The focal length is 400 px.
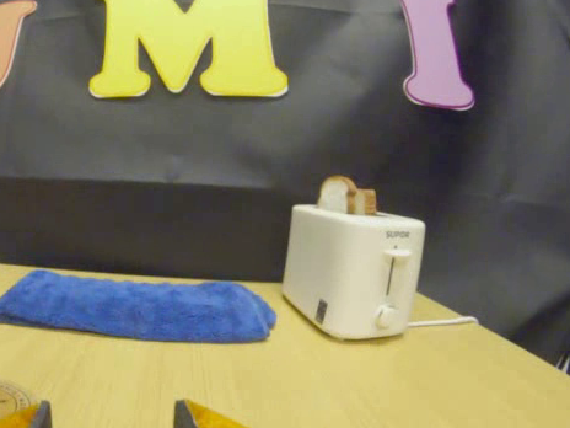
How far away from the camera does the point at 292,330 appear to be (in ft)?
1.650

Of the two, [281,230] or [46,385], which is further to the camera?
[281,230]

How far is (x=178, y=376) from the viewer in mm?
332

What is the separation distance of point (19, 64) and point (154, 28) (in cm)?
29.2

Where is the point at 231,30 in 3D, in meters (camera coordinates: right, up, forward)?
(-0.063, 0.384, 0.688)

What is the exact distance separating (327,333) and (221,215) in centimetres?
31.5

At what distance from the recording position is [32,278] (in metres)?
0.520

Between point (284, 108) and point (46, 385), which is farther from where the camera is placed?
point (284, 108)

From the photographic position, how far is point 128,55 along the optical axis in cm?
67.8

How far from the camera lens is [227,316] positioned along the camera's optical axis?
489 millimetres

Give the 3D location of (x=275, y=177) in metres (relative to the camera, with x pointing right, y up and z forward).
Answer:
(-0.014, 0.071, 0.707)

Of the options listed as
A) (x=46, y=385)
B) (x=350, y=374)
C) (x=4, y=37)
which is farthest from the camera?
(x=4, y=37)

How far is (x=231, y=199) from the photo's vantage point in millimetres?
704

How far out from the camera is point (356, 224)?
481 mm

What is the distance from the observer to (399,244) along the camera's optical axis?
48.5 cm

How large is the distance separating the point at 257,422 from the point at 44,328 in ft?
0.914

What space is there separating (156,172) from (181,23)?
13.09 inches

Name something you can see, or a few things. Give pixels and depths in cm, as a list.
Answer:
- single wooden table (434,407): 32.4 cm
- folded blue towel (133,306): 48.4 cm
- toaster (354,269): 48.4 cm
